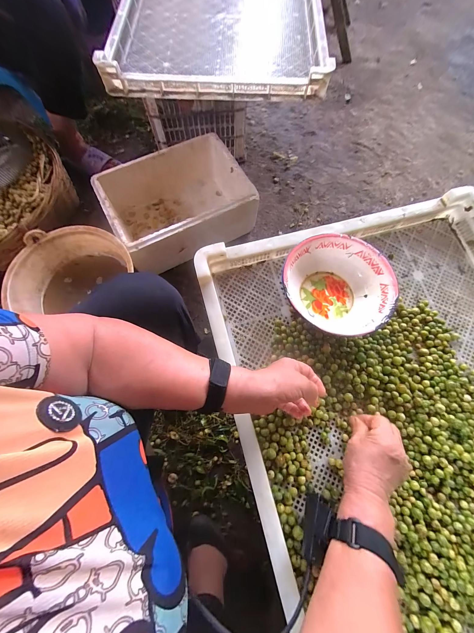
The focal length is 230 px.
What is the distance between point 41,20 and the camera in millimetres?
728

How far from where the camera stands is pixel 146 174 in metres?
0.900

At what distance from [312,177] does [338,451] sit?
1.011 metres

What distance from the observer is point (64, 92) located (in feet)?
2.897

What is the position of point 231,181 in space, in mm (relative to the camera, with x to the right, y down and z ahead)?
(-23, -529, 893)

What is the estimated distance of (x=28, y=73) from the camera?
841mm

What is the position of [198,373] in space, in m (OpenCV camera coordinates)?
(-0.046, 0.067, 0.271)

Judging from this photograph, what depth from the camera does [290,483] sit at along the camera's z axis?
1.180ft

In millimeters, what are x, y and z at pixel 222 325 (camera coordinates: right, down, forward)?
(-25, 15, 398)

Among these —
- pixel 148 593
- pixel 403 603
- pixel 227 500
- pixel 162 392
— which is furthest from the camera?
pixel 227 500

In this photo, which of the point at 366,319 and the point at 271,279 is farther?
the point at 271,279

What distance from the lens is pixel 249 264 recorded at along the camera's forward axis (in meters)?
0.463

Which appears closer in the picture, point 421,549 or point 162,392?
point 162,392

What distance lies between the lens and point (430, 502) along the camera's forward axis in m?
0.362

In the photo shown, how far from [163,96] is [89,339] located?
0.832m

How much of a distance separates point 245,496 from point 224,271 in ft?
1.999

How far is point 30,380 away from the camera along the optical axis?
19.5 centimetres

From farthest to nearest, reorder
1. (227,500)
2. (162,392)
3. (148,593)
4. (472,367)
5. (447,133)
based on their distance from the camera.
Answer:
(447,133), (227,500), (472,367), (162,392), (148,593)

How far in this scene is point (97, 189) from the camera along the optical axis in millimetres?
756

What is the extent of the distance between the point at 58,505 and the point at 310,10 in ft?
4.426

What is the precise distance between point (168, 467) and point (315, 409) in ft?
1.601

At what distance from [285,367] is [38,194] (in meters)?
0.917

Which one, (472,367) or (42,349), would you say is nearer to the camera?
(42,349)
